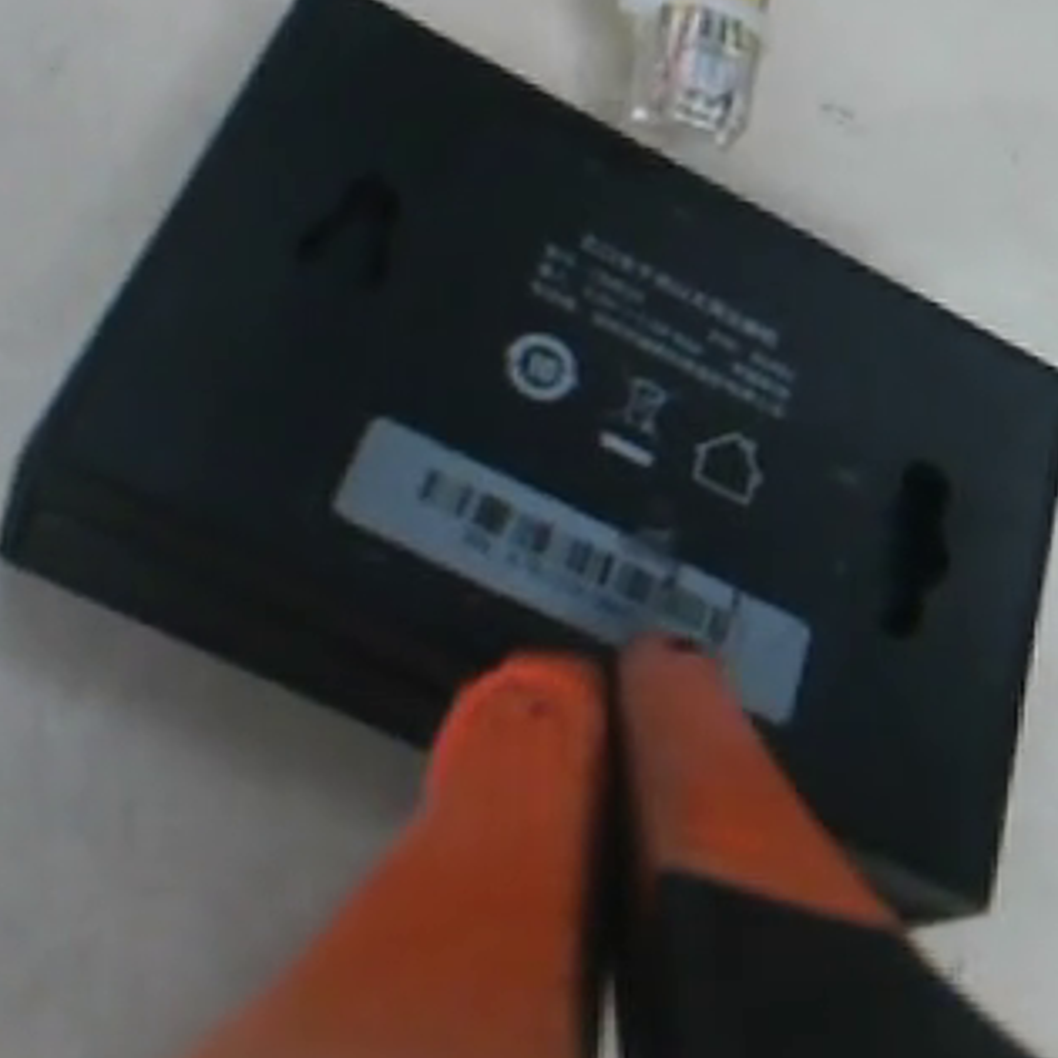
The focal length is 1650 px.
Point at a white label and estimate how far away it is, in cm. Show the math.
Position in the image: (579, 559)
Edge pixels: (352, 464), (801, 676)
Size in pixels = √((801 − 352)² + (676 − 464)²) = 497 px
True size ≈ 3.9 cm
Distance from the camera = focal length × true size ÷ size in pixels = 1650 × 3.9 ÷ 497 = 12.9 cm
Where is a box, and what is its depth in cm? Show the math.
Position in the image: (545, 327)
Edge pixels: (140, 256), (1030, 661)
Size in pixels = √((1030 − 140)² + (661 − 256)²) = 978 px
True size ≈ 7.9 cm
Distance from the camera = focal length × true size ÷ size in pixels = 1650 × 7.9 ÷ 978 = 13.3 cm
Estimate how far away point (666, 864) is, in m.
0.086
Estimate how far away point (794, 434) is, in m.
0.138
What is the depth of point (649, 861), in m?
0.090
